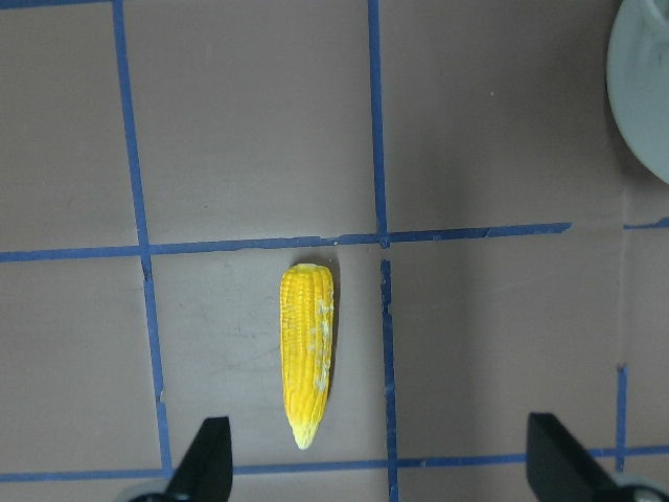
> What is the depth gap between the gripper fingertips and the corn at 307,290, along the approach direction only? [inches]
Around 11.2 inches
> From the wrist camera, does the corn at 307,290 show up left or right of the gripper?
Left
